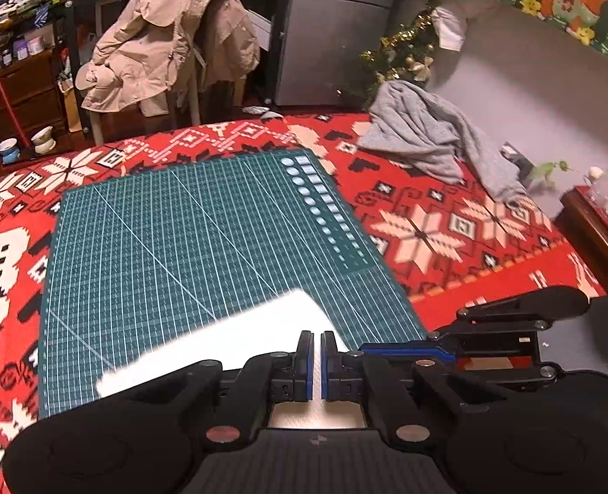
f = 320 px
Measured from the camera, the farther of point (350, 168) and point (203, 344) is point (350, 168).
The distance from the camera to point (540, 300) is 0.151 m.
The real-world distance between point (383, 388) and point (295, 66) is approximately 1.581 m.
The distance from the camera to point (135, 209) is 0.288 m.
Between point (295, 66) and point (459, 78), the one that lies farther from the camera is point (295, 66).
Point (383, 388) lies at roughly 0.075 m from the camera.
